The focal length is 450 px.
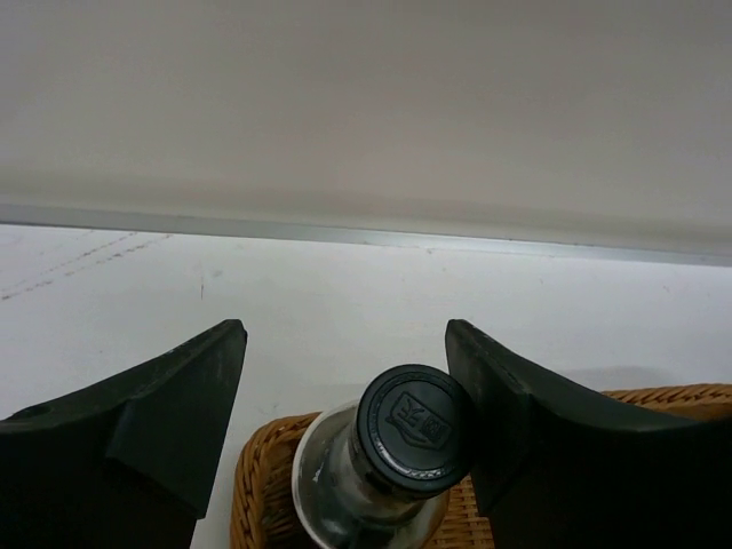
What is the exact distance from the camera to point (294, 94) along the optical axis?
14.06 inches

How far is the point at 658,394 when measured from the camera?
0.329 meters

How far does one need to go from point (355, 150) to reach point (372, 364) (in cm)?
19.3

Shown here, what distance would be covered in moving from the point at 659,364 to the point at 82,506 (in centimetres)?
47.4

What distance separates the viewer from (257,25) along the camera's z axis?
0.310 meters

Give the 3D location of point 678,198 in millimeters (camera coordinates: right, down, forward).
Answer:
(324, -83, 444)

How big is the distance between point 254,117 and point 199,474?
1.077ft

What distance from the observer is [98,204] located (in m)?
0.470

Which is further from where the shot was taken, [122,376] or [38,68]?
[38,68]

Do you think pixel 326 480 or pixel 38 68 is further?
pixel 38 68

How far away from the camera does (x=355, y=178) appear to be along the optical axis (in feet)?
1.439

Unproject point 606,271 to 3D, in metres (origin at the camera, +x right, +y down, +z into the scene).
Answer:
(0.263, -0.010, 0.467)

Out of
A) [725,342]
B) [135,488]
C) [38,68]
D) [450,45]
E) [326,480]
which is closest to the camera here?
[135,488]

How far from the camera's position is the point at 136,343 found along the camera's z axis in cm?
38.7

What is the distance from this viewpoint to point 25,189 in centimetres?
45.8

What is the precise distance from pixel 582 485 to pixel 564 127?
14.97 inches

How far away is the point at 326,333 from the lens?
405mm

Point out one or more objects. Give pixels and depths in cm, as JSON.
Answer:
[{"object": "black cap", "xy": [418, 427], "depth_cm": 11.0}]
